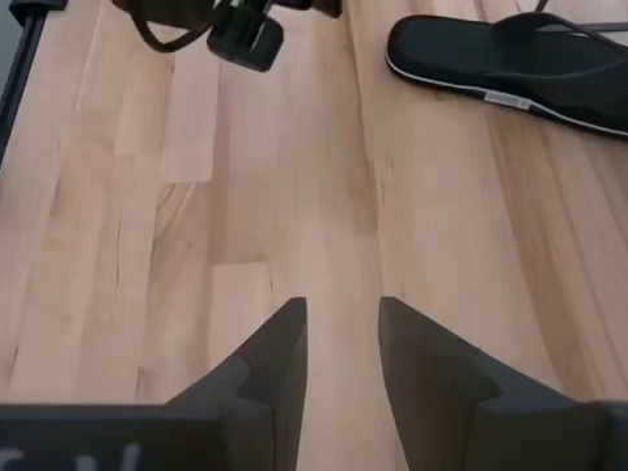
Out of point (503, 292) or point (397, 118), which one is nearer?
point (503, 292)

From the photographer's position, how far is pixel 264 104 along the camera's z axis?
1.337ft

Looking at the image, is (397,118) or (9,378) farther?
(397,118)

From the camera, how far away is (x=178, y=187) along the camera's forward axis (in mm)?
369

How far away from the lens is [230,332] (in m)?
0.314

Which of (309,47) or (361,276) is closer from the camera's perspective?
(361,276)

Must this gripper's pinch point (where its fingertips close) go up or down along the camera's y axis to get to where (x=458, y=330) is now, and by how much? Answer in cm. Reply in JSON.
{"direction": "down", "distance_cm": 5.1}

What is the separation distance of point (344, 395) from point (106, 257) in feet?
0.715

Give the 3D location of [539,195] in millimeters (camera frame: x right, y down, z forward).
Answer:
(193, -34, 362)

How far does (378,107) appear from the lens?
0.404m

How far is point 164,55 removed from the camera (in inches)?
17.22

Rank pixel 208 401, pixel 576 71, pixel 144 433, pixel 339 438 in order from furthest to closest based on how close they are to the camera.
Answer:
pixel 576 71 > pixel 339 438 > pixel 208 401 > pixel 144 433

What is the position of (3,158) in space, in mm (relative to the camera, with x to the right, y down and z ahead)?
(-288, -71, 385)

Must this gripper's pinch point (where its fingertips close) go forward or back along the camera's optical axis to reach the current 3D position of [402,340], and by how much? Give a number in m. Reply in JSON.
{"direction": "back", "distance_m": 0.024}

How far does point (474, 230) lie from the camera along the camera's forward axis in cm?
34.8

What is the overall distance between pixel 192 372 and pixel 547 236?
11.72 inches

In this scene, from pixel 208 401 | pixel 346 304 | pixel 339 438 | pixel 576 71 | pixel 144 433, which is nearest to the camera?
pixel 144 433

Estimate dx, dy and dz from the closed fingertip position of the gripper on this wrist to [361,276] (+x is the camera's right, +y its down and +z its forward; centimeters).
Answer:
(2.8, 1.3, 22.3)

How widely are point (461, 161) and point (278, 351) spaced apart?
34.4cm

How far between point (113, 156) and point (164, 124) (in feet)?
0.181

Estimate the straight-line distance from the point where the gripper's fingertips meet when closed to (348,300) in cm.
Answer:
21.8

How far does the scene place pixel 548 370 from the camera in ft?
0.988

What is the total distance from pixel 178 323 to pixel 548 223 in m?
0.308

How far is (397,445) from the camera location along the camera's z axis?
0.924 ft

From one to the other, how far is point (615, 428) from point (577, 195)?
384mm

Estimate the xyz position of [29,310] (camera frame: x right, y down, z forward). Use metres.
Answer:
(-0.221, 0.059, 0.323)

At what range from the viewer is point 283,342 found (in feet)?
0.255
